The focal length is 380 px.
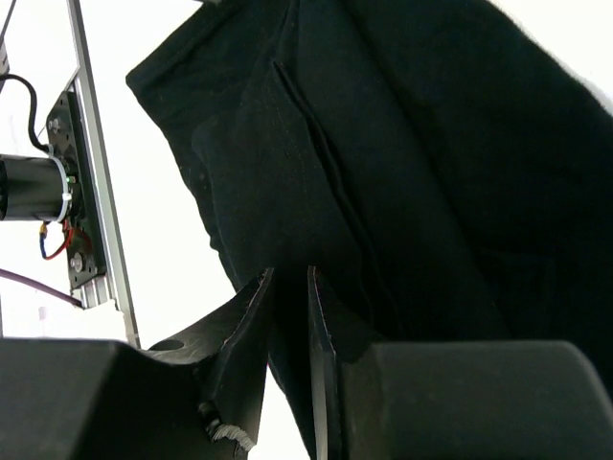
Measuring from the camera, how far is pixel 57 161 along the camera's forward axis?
1.199 ft

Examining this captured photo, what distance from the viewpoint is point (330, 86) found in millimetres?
139

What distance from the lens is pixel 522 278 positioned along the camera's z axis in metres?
0.116

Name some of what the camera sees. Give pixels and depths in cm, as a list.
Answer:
- motor (34, 189): 34.1 cm
- t-shirt (402, 144): 12.5 cm

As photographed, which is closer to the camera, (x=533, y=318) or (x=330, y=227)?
(x=533, y=318)

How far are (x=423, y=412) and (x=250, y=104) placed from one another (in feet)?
0.522

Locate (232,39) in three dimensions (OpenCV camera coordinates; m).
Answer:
(-0.037, -0.097, 0.185)

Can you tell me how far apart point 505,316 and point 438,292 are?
22 mm

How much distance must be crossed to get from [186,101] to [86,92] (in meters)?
0.216

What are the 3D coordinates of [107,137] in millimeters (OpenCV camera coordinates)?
(-181, -89, 338)

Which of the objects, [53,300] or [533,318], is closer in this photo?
[533,318]

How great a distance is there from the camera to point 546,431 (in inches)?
1.14

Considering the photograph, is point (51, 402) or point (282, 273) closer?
point (51, 402)

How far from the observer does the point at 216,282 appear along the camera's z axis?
0.793 feet

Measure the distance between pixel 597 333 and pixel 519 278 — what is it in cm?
2.4

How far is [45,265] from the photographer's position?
0.477 metres

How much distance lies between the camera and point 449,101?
129mm

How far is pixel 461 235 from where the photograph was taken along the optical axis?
119mm
